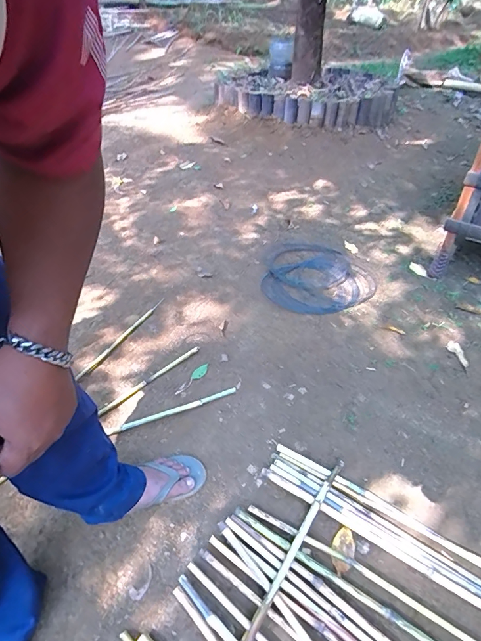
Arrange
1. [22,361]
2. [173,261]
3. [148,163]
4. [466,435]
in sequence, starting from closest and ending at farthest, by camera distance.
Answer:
1. [22,361]
2. [466,435]
3. [173,261]
4. [148,163]

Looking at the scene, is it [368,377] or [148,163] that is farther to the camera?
[148,163]

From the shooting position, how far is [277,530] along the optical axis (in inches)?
31.27

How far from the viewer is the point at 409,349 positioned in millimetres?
1208

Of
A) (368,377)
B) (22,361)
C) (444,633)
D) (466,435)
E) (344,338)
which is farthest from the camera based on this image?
(344,338)

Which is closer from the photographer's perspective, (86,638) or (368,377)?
(86,638)

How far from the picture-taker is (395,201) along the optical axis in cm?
207.0

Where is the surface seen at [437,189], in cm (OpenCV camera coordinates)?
(114.2, -75.9, 216.2)

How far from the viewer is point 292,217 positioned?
6.231ft

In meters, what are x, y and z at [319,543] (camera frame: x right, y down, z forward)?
(0.168, 0.477, 0.783)

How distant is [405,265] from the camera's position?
156.9cm

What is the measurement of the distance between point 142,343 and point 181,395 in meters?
0.27

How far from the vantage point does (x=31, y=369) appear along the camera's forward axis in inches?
13.74

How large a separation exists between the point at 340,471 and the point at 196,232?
1.35 meters

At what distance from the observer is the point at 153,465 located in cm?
90.7

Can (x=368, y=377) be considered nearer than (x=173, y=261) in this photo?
Yes

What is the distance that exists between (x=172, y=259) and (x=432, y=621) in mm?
1451

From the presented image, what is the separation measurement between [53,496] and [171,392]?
0.44m

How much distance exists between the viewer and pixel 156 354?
123.4 centimetres

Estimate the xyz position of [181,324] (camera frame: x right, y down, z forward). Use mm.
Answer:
(-206, 16, 1349)

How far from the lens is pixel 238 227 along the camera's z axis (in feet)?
6.11

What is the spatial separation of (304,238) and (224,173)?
96.0 cm

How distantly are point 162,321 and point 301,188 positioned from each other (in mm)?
1283
